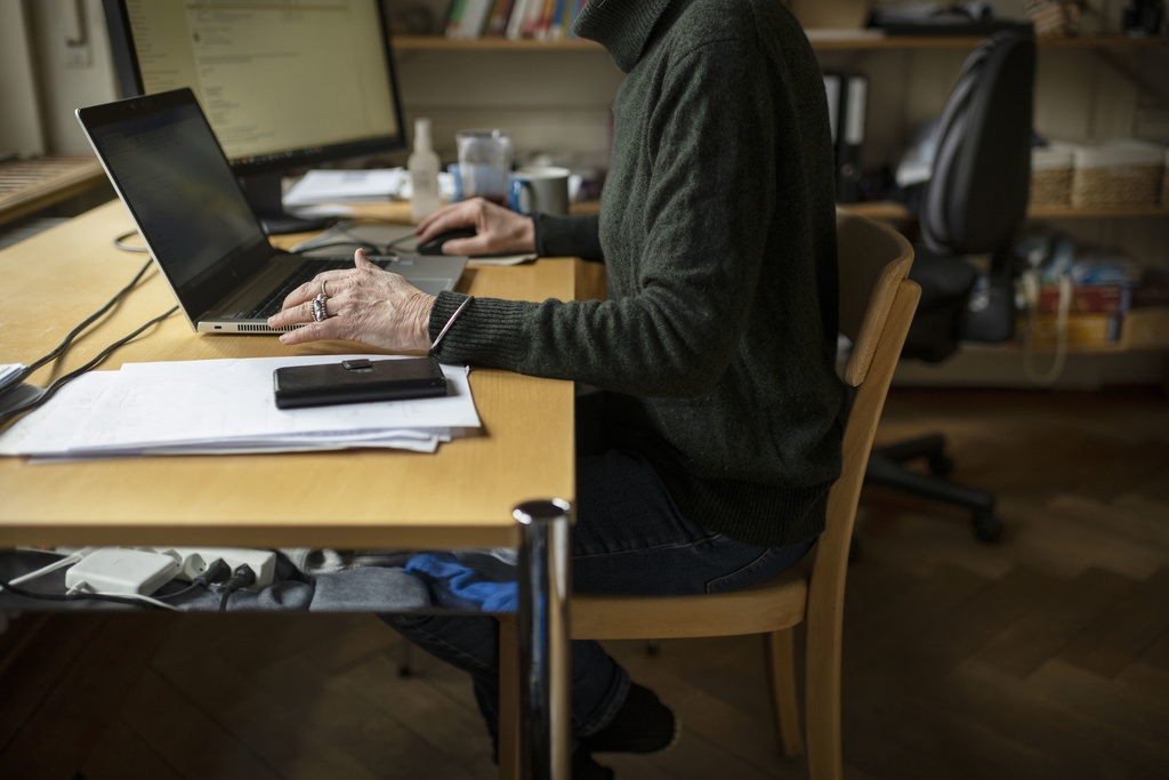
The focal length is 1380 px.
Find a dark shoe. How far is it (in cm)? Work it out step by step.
Pixel: (635, 726)
Opposite edges: (578, 750), (672, 713)
Size in the image = √((672 − 578)² + (750 − 713)²) = 101 px
Physical size ≈ 10.6 cm
Distance from the camera = focal length × physical size / size in the image = 1380 × 10.6 / 101 = 144.8 cm
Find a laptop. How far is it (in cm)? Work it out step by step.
Pixel: (210, 217)
Opposite edges: (78, 119), (438, 291)
Size in the image = √((438 − 78)² + (291 − 119)²) = 399 px
Physical size ≈ 39.7 cm
Distance from the camera = focal length × physical size / size in the image = 1380 × 39.7 / 399 = 137.3 cm
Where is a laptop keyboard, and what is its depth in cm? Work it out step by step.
Pixel: (300, 280)
Opposite edges: (243, 314), (390, 257)
Size in the image = √((390 − 243)² + (314 − 257)²) = 158 px
Physical size ≈ 16.3 cm
Distance from the camera = focal length × physical size / size in the image = 1380 × 16.3 / 158 = 142.4 cm
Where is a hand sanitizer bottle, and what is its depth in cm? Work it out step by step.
Pixel: (424, 173)
Opposite edges: (422, 119), (424, 216)
Size in the image = √((424 − 422)² + (216 − 119)²) = 97 px
Physical size ≈ 12.8 cm
Distance from the camera = focal length × physical size / size in the image = 1380 × 12.8 / 97 = 182.1 cm
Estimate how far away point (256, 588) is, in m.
1.09
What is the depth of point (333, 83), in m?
1.82
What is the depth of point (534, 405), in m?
1.13
